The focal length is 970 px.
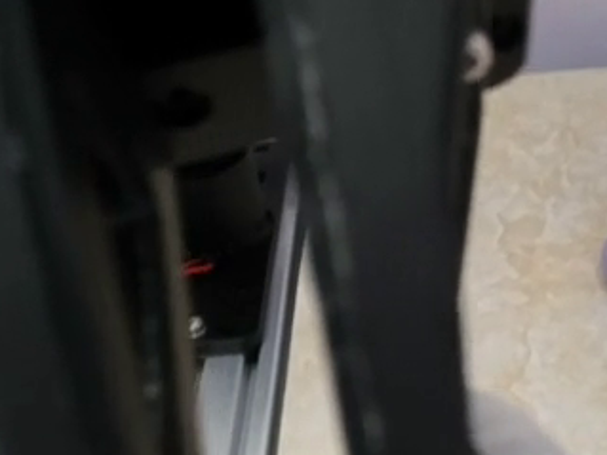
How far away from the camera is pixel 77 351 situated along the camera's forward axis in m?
0.068

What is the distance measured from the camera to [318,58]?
66 millimetres

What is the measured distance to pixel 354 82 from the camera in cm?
6.6

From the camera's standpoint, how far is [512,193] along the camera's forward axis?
0.593m

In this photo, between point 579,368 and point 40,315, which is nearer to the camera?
point 40,315

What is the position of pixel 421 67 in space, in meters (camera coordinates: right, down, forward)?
(0.008, -0.011, 0.066)

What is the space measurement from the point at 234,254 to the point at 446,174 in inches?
20.13

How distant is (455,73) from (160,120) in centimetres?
6.1

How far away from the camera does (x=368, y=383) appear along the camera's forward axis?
0.066 metres

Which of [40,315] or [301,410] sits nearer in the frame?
[40,315]

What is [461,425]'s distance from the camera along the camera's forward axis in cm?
6.6

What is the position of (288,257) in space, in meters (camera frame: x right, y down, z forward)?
(-0.009, 0.018, 0.573)

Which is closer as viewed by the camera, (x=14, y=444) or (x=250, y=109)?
(x=14, y=444)

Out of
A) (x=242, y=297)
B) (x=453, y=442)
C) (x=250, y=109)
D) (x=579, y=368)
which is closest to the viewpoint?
(x=453, y=442)

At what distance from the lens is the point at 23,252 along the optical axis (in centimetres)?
6.6

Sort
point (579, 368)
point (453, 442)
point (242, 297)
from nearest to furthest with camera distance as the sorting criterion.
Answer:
point (453, 442)
point (579, 368)
point (242, 297)

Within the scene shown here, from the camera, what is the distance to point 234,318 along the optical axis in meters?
0.531

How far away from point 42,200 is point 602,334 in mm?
454

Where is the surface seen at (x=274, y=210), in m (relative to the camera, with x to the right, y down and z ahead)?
(-0.018, -0.011, 0.600)

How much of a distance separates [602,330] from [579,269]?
0.164 feet

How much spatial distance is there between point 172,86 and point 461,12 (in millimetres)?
56

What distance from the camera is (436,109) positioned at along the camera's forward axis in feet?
0.216

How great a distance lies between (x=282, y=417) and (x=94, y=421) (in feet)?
1.370
